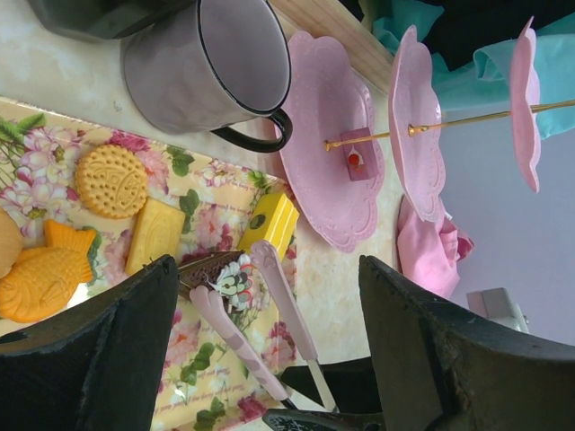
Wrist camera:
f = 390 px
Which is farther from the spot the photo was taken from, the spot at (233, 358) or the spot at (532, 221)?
spot at (532, 221)
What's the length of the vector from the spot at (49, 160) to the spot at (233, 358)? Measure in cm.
20.9
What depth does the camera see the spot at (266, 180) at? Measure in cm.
37.2
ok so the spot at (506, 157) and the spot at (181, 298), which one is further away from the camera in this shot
spot at (506, 157)
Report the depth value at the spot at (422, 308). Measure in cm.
9.5
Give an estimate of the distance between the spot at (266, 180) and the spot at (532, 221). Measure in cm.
57.7
